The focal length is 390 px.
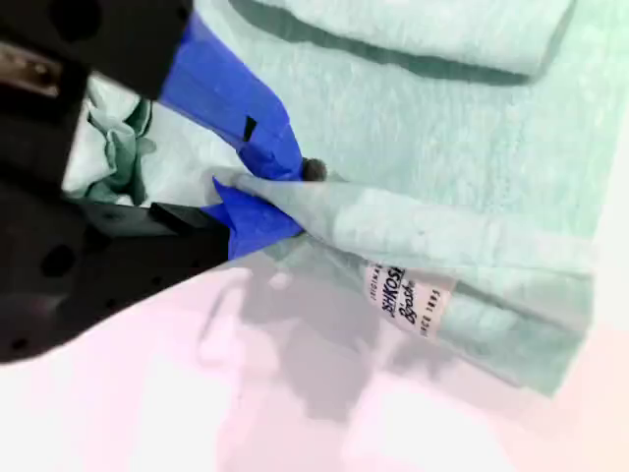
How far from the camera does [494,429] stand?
0.087 metres

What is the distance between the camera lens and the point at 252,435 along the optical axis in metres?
0.131

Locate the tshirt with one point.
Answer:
(442, 118)

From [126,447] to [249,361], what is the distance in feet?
0.324

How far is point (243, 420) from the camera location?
5.26 inches

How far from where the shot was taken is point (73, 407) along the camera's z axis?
0.703 ft

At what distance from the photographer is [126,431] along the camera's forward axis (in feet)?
0.592

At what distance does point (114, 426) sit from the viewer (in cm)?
18.7

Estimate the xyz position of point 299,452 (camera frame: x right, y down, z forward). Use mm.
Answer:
(-6, 65, 118)

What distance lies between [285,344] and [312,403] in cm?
1.9

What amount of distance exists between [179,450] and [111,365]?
0.205ft

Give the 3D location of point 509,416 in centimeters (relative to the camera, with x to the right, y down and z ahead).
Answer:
(4.3, 4.0, 8.6)

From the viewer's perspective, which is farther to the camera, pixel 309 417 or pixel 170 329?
pixel 170 329

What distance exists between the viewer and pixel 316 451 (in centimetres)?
11.4

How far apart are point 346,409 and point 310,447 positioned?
0.019 m

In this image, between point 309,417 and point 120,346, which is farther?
point 120,346

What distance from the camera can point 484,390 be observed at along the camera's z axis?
0.089m

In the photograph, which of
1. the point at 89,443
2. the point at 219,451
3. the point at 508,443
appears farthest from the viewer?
the point at 89,443
